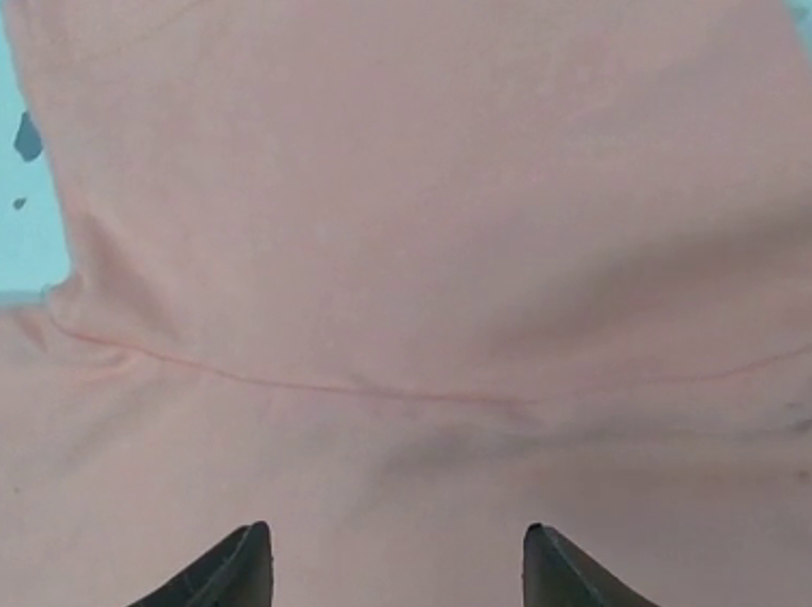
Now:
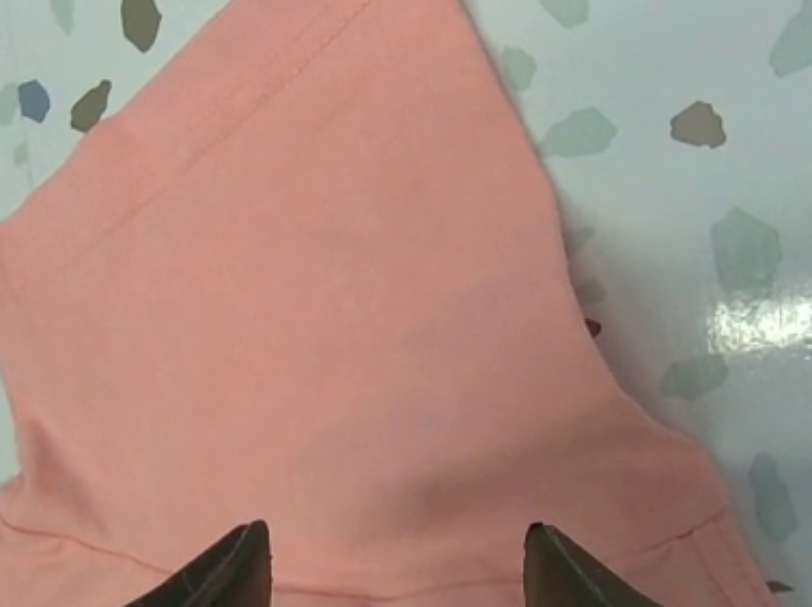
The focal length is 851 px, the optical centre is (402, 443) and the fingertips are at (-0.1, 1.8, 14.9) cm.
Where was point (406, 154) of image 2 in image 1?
out of view
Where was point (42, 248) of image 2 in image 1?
[114, 13]
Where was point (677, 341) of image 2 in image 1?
out of view
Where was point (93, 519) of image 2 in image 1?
[165, 327]
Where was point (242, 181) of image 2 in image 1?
out of view
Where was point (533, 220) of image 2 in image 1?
out of view
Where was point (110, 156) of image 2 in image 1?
out of view
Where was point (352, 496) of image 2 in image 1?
[500, 295]
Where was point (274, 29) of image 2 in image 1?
out of view
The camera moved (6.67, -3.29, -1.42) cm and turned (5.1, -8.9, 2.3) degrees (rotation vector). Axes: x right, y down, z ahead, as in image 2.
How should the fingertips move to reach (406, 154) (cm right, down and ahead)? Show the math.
Same point in image 1: out of view, so can't triangulate
Estimated depth ≈ 19.8 cm
Right of the camera = (x - centre x) × depth / focal length = (406 - 402) × 19.8 / 851 = 0.1 cm
Down from the camera = (y - centre y) × depth / focal length = (154 - 443) × 19.8 / 851 = -6.7 cm
Offset = (right, down, depth) - fingertips = (0.1, -6.7, 19.8) - (-0.1, 1.8, 14.9) = (0.2, -8.5, 4.9) cm
Between the fingers? no
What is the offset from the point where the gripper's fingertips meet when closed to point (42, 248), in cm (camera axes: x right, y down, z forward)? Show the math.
Same point in image 1: (114, 13)
Lens distortion: small
With the camera's turn undone = (114, 13) rotated by (-5.1, 8.9, -2.3) degrees = (249, 127)
Shift in x = 249 - 42 = 207 px
Pixels from centre = 249 - 402 = -153 px
Depth = (focal length × move right - pixels from centre × move ahead) / shift = (851 × 6.67 - (-153) × (-1.42)) / 207 = (5676.17 - 217.26) / 207 = 5458.91 / 207 = 26.4 cm
Right of the camera = (x - centre x) × depth / focal length = (42 - 402) × 26.4 / 851 = -11.2 cm
Down from the camera = (y - centre y) × depth / focal length = (248 - 443) × 26.4 / 851 = -6.0 cm
Offset = (right, down, depth) - fingertips = (-11.2, -6.0, 26.4) - (-0.1, 1.8, 14.9) = (-11.1, -7.8, 11.5) cm
Between the fingers? no
